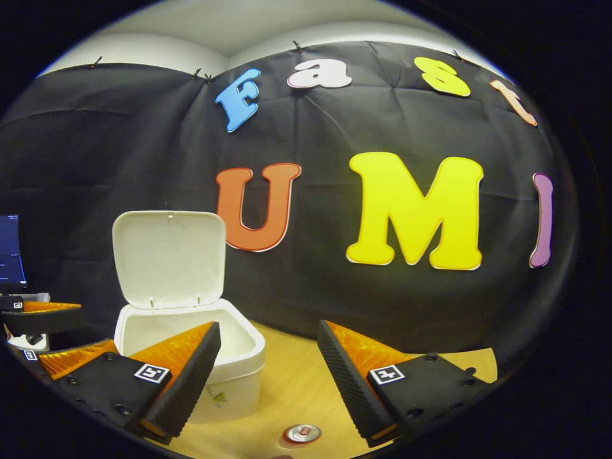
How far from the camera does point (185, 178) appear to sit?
0.771m

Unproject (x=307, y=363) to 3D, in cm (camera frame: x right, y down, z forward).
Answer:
(2.3, 42.7, 46.0)

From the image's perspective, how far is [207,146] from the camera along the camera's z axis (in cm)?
74.5

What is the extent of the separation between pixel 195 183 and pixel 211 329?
806 mm

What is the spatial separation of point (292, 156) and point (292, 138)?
0.254 feet

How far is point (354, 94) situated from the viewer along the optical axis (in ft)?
1.646

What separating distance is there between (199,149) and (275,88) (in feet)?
1.493

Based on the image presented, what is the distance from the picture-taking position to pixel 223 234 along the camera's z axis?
33.9 centimetres

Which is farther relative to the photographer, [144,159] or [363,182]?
[144,159]

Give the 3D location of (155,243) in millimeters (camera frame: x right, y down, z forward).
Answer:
(-239, 24, 260)

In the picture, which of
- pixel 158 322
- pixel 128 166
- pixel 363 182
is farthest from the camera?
pixel 128 166

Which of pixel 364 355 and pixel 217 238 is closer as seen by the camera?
pixel 364 355

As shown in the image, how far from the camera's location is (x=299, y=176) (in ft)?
1.901

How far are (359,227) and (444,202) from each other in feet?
0.762

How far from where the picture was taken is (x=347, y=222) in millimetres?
517

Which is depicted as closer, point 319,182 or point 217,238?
point 217,238

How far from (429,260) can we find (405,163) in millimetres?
270

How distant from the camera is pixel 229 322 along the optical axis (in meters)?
0.329

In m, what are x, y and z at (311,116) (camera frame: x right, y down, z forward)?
(0.033, -0.413, 0.566)

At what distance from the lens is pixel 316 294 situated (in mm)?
548

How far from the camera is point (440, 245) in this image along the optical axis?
410 mm

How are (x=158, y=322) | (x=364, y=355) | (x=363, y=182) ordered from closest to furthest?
(x=364, y=355) → (x=158, y=322) → (x=363, y=182)

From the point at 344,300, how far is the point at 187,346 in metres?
0.483
